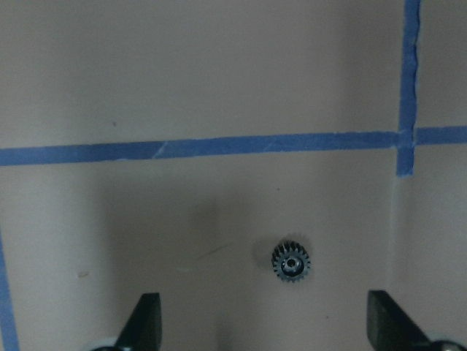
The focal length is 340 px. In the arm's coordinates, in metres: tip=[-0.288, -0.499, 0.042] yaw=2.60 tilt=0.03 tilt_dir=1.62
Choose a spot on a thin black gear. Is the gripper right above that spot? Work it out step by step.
Thin black gear: pixel (290, 259)
Where the gripper would land: (255, 262)
Gap right in the image ≈ 0.020 m
Gap up in the image ≈ 0.003 m
Image right, in the arm's axes = (cos(yaw), sin(yaw)) = (cos(2.60), sin(2.60)) = (-0.857, 0.516)
Image up, in the arm's axes = (-sin(yaw), cos(yaw)) = (-0.516, -0.857)
Move = gap right × image right + gap up × image up = 0.020 × (-0.857, 0.516) + 0.003 × (-0.516, -0.857) = (-0.019, 0.008) m
New position = tip + move = (-0.288, -0.499) + (-0.019, 0.008) = (-0.307, -0.491) m
Distance to move = √((-0.019)² + 0.008²) = 0.021 m
Lined up (within 0.02 m)? 0.021 ≥ 0.02, so no
